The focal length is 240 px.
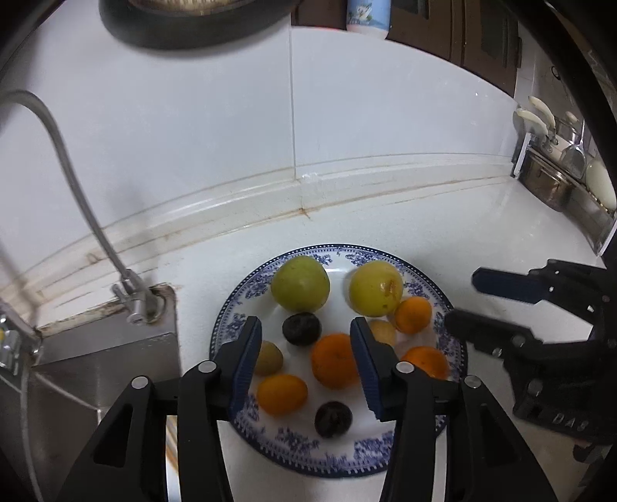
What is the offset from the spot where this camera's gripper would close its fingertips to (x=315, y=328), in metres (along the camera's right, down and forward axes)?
(0.008, 0.016, 0.047)

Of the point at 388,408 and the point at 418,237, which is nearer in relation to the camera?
the point at 388,408

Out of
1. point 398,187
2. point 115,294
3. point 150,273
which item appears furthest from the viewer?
point 398,187

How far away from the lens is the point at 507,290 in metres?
0.111

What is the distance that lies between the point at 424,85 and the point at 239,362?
409mm

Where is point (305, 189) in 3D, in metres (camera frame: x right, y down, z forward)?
(0.000, -0.096, 0.303)

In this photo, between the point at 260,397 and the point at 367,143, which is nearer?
the point at 260,397

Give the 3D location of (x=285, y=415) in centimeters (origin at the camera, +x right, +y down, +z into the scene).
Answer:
(-1.4, 10.8, 14.3)

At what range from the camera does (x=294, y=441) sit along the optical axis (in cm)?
12.6

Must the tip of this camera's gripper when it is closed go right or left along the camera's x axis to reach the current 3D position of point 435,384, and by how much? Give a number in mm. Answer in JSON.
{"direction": "right", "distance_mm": 48}

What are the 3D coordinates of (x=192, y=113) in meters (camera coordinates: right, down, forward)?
(-0.118, -0.156, 0.191)

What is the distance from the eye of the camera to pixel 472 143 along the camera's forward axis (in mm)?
373

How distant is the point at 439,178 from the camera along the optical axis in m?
0.383

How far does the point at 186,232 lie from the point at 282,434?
249 millimetres

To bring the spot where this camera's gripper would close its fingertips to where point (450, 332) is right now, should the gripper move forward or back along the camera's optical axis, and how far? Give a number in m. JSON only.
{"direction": "back", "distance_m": 0.023}

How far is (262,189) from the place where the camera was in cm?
28.5

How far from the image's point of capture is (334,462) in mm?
113

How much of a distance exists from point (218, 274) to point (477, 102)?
0.555 m

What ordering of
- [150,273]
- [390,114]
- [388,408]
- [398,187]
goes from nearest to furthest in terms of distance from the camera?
[388,408], [150,273], [390,114], [398,187]

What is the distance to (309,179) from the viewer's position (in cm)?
30.1

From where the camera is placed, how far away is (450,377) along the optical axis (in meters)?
0.148

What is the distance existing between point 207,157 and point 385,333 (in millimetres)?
253

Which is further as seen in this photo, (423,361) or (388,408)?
(423,361)

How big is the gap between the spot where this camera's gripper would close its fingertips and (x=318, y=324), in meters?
0.053

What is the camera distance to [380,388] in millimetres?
70

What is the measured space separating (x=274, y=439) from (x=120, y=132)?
312mm

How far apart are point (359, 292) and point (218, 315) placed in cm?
13.1
